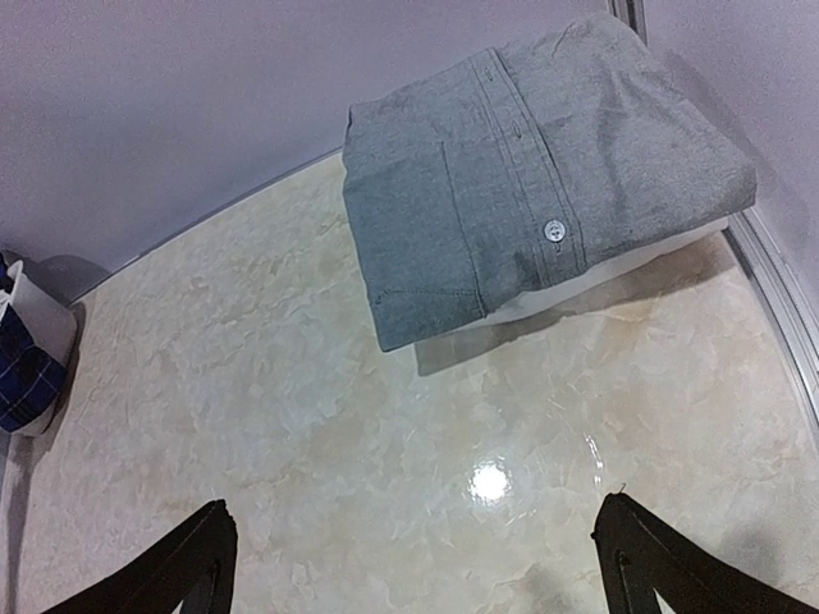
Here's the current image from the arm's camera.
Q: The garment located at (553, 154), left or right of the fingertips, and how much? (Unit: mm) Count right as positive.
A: 88
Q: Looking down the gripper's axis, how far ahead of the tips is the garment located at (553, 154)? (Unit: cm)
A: 20
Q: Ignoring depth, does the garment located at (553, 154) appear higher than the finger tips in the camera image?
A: yes
